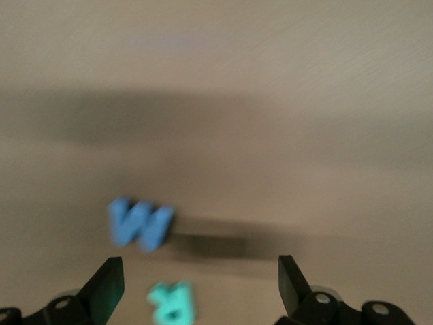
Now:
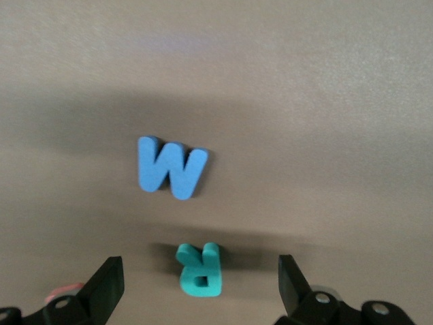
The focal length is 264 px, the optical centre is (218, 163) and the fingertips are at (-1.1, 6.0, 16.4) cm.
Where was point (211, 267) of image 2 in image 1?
[182, 303]
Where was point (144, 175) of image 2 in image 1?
[115, 233]
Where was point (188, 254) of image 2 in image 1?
[160, 294]
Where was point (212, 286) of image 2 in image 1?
[183, 317]
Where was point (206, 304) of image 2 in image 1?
out of view
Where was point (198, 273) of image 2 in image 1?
[170, 309]
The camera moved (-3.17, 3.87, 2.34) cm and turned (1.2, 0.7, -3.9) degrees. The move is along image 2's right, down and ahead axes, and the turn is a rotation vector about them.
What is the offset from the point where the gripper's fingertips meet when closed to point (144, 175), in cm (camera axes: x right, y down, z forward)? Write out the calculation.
Same point in image 1: (115, 233)
Lens distortion: small
Corrected for the turn = (115, 233) rotated by (-1.2, -0.7, 3.9) degrees = (106, 232)
Disparity in y = 232 − 175 = 57 px
Pixels from centre = 232 − 163 = 69 px
Depth = (focal length × move down − pixels from centre × move ahead) / disparity = (264 × 3.87 − 69 × 2.34) / 57 = (1021.68 − 161.46) / 57 = 860.22 / 57 = 15.1 cm
Right of the camera = (x − centre x) × depth / focal length = (144 − 218) × 15.1 / 264 = -4.2 cm
Down from the camera = (y − centre y) × depth / focal length = (175 − 163) × 15.1 / 264 = 0.7 cm
From the fingertips = (right, down, depth) − fingertips = (-4.2, 0.7, 15.1) − (-1.1, 6.0, 16.4) = (-3.1, -5.3, -1.3) cm
Would the fingertips close on that exact spot? no
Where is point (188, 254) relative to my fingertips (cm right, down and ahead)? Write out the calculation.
Same point in image 1: (160, 294)
Lens distortion: small
Corrected for the turn = (160, 294) rotated by (-1.2, -0.7, 3.9) degrees = (147, 297)
Disparity in y = 297 − 254 = 43 px
Pixels from centre = 297 − 163 = 134 px
Depth = (focal length × move down − pixels from centre × move ahead) / disparity = (264 × 3.87 − 134 × 2.34) / 43 = (1021.68 − 313.56) / 43 = 708.12 / 43 = 16.5 cm
Right of the camera = (x − centre x) × depth / focal length = (188 − 218) × 16.5 / 264 = -1.9 cm
Down from the camera = (y − centre y) × depth / focal length = (254 − 163) × 16.5 / 264 = 5.7 cm
From the fingertips = (right, down, depth) − fingertips = (-1.9, 5.7, 16.5) − (-1.1, 6.0, 16.4) = (-0.8, -0.3, 0.1) cm
Would the fingertips close on that exact spot? yes
